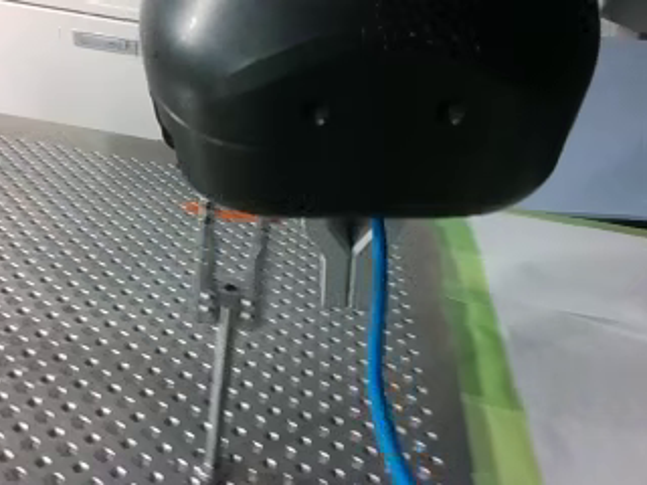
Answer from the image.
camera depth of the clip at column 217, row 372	30 centimetres
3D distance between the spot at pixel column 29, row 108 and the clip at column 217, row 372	105 centimetres
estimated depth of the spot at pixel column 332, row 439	37 centimetres
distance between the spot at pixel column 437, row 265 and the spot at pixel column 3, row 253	38 centimetres
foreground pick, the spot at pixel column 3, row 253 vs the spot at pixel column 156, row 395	the spot at pixel column 156, row 395
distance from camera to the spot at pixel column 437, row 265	58 centimetres
